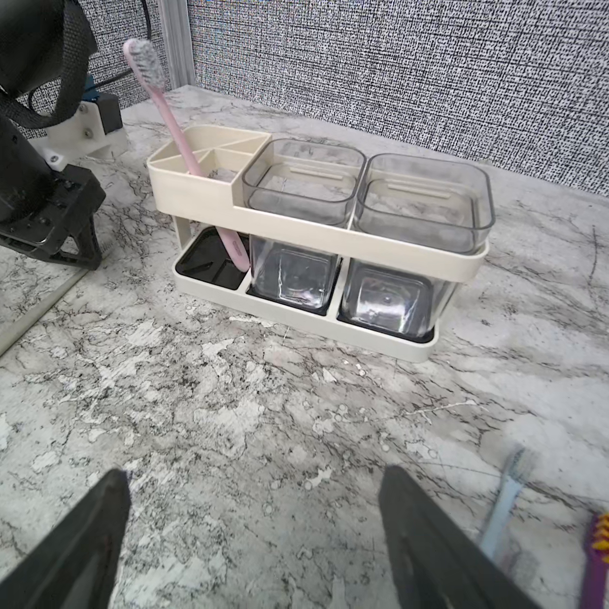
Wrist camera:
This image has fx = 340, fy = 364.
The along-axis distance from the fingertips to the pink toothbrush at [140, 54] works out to 15cm.
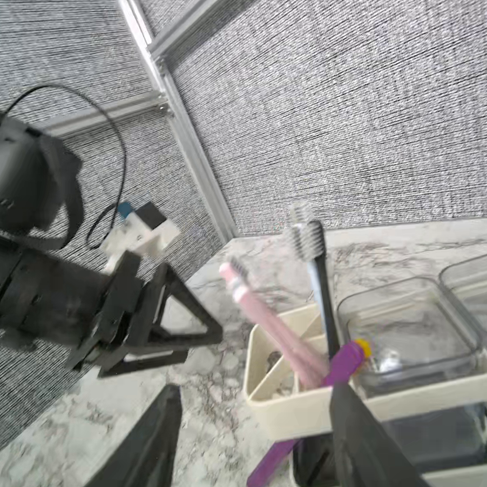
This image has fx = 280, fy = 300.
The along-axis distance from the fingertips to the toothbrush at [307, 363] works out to 7cm.
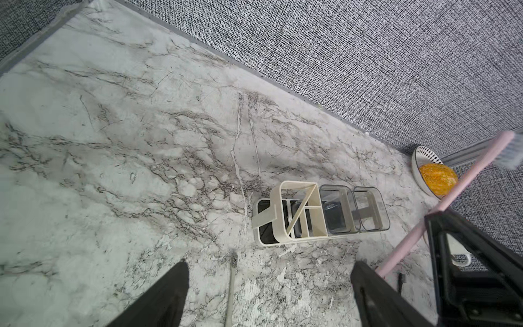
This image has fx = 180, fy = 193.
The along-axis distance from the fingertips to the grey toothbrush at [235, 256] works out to 14cm.
